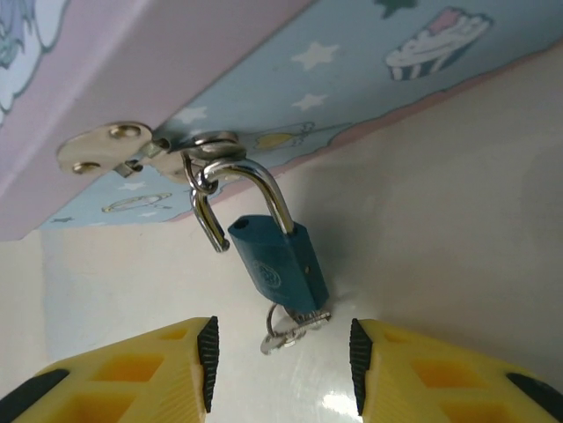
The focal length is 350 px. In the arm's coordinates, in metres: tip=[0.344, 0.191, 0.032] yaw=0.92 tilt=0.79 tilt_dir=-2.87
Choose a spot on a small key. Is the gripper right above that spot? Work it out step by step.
Small key: at (311, 320)
Going straight down, the gripper lands at: (312, 322)
Error right in the image ≈ -0.001 m
Error up in the image ≈ 0.001 m
Image right, in the arm's axes = (cos(yaw), sin(yaw)) = (cos(0.92), sin(0.92)) = (0.606, 0.796)
Image up, in the arm's axes = (-sin(yaw), cos(yaw)) = (-0.796, 0.606)
Move = error right × image right + error up × image up = -0.001 × (0.606, 0.796) + 0.001 × (-0.796, 0.606) = (-0.001, 0.000) m
Goal = tip + move = (0.344, 0.191) + (-0.001, 0.000) = (0.343, 0.191) m
Distance to move = √((-0.001)² + 0.000²) = 0.001 m
Lined up (within 0.02 m)? 0.001 < 0.02, so yes
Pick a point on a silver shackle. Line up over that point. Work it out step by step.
Silver shackle: at (264, 189)
Going straight down, the gripper lands at: (312, 322)
Error right in the image ≈ 0.003 m
Error up in the image ≈ 0.039 m
Image right, in the arm's axes = (cos(yaw), sin(yaw)) = (cos(0.92), sin(0.92)) = (0.606, 0.796)
Image up, in the arm's axes = (-sin(yaw), cos(yaw)) = (-0.796, 0.606)
Move = error right × image right + error up × image up = 0.003 × (0.606, 0.796) + 0.039 × (-0.796, 0.606) = (-0.029, 0.026) m
Goal = tip + move = (0.344, 0.191) + (-0.029, 0.026) = (0.315, 0.217) m
Distance to move = √((-0.029)² + 0.026²) = 0.039 m
Lined up before moving (within 0.02 m)? 0.039 ≥ 0.02, so no
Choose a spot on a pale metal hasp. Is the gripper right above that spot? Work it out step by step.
Pale metal hasp: at (106, 145)
Going straight down, the gripper lands at: (312, 322)
Error right in the image ≈ -0.011 m
Error up in the image ≈ 0.047 m
Image right, in the arm's axes = (cos(yaw), sin(yaw)) = (cos(0.92), sin(0.92)) = (0.606, 0.796)
Image up, in the arm's axes = (-sin(yaw), cos(yaw)) = (-0.796, 0.606)
Move = error right × image right + error up × image up = -0.011 × (0.606, 0.796) + 0.047 × (-0.796, 0.606) = (-0.044, 0.020) m
Goal = tip + move = (0.344, 0.191) + (-0.044, 0.020) = (0.300, 0.211) m
Distance to move = √((-0.044)² + 0.020²) = 0.048 m
Lined up (within 0.02 m)? 0.048 ≥ 0.02, so no
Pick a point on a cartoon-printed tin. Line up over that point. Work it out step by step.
Cartoon-printed tin: at (369, 79)
Going straight down, the gripper lands at: (312, 322)
Error right in the image ≈ 0.028 m
Error up in the image ≈ 0.060 m
Image right, in the arm's axes = (cos(yaw), sin(yaw)) = (cos(0.92), sin(0.92)) = (0.606, 0.796)
Image up, in the arm's axes = (-sin(yaw), cos(yaw)) = (-0.796, 0.606)
Move = error right × image right + error up × image up = 0.028 × (0.606, 0.796) + 0.060 × (-0.796, 0.606) = (-0.031, 0.059) m
Goal = tip + move = (0.344, 0.191) + (-0.031, 0.059) = (0.313, 0.250) m
Distance to move = √((-0.031)² + 0.059²) = 0.067 m
Lined up before moving (within 0.02 m)? 0.067 ≥ 0.02, so no
